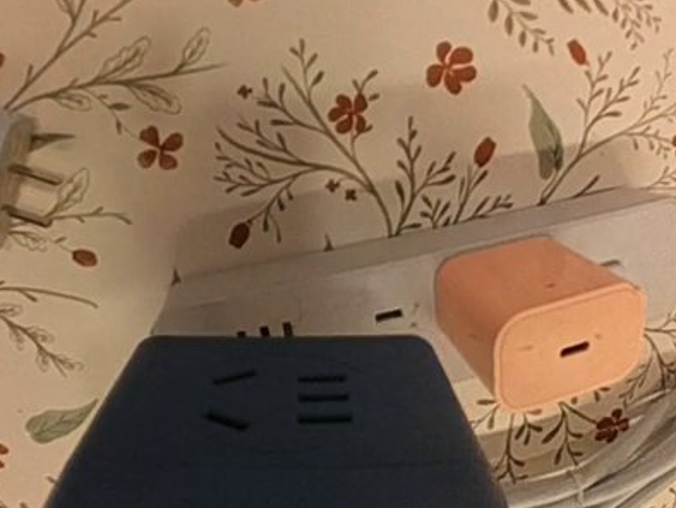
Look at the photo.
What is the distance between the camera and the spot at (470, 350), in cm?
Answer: ~13.9 cm
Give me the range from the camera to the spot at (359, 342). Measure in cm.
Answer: ~10.8 cm
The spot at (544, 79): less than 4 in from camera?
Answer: no
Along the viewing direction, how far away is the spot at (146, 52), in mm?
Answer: ~157 mm
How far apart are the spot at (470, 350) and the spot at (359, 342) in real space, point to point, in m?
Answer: ~0.043 m
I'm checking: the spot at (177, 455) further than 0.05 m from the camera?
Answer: yes
